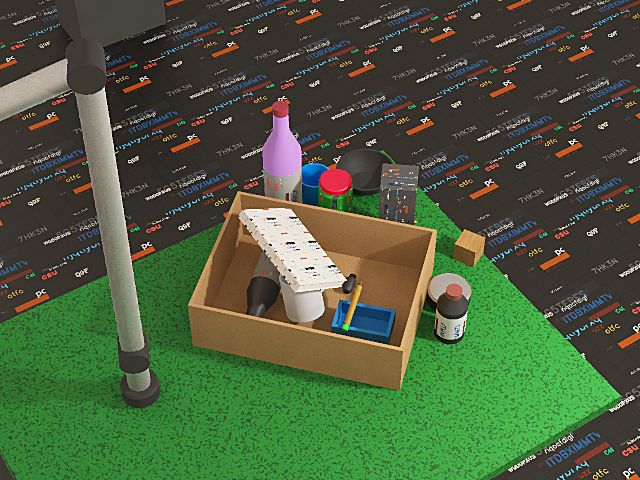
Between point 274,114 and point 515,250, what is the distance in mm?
1560

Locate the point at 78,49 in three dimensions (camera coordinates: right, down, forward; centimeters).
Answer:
(-32.8, -25.9, 169.8)

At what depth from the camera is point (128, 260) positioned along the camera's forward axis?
200.1 centimetres

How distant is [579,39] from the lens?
4415mm

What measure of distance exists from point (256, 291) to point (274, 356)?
136 millimetres

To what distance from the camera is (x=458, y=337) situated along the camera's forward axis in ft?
7.718

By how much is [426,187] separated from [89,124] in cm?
225.7

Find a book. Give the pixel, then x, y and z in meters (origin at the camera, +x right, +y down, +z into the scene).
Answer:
[292,249], at (-0.051, 0.018, 2.315)

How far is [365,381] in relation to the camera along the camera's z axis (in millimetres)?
2299

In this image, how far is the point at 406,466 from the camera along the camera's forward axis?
218.4 centimetres

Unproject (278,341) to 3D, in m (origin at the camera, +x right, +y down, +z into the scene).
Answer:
(-0.076, 0.185, 2.280)

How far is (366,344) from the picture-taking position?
2216 mm

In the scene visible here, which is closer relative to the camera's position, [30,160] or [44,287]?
[44,287]

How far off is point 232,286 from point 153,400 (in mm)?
305

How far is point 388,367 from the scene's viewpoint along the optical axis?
7.377ft

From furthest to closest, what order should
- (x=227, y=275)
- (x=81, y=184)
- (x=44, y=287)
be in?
(x=81, y=184) → (x=44, y=287) → (x=227, y=275)

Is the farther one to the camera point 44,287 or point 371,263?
point 44,287

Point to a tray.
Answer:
[365, 322]

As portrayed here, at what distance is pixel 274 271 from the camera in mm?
2406
